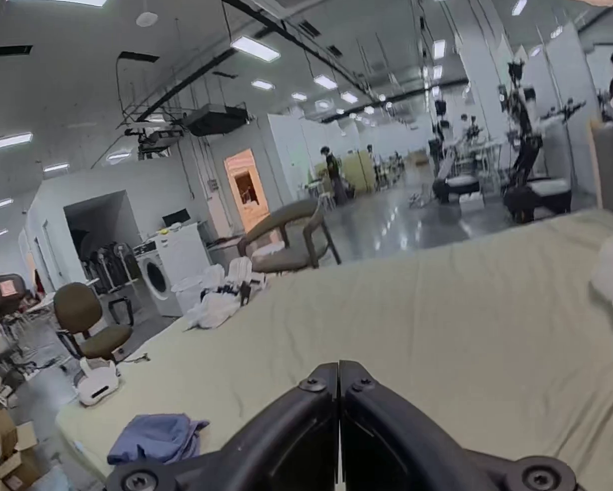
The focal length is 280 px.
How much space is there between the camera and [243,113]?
7.376m

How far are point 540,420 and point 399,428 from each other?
42.5 centimetres

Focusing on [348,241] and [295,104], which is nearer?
[348,241]

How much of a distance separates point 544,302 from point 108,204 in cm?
891.3

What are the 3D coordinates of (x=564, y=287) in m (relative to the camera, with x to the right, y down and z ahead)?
(0.631, 0.109, 0.500)

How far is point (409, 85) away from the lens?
278.49 inches

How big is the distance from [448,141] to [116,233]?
827.9 cm

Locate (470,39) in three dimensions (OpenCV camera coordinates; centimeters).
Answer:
(329.9, -439.2, 427.0)

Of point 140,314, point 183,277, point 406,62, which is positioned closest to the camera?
point 183,277

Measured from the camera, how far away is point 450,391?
0.413m

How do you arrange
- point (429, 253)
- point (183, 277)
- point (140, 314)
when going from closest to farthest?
point (429, 253), point (183, 277), point (140, 314)

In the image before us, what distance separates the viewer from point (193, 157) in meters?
7.707

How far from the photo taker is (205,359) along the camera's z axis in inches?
32.65

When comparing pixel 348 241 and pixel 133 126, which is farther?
pixel 133 126

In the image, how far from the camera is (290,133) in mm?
7577

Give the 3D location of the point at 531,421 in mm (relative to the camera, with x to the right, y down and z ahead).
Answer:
(321, 266, 277)

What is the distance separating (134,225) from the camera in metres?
6.848

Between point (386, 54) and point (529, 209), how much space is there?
7.262m

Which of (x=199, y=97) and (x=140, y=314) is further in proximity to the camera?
(x=199, y=97)

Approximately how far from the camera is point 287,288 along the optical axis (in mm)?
1237

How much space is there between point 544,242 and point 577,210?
209.7 cm

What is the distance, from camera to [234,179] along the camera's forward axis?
25.792ft

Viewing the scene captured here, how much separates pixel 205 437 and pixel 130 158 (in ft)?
28.043
